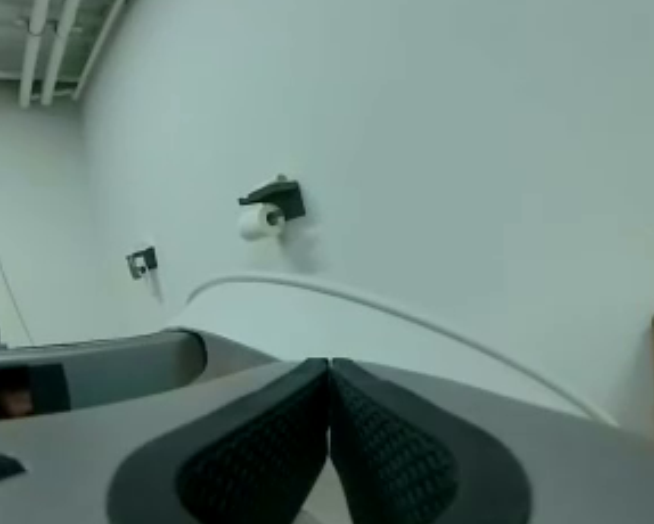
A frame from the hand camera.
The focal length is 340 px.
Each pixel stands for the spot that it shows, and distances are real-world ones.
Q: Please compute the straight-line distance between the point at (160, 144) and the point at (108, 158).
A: 0.8 meters
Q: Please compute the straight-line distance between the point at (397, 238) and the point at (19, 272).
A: 2.6 meters
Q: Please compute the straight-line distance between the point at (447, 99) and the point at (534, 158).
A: 0.2 meters
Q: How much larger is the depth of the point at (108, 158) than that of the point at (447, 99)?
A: 1.3 meters
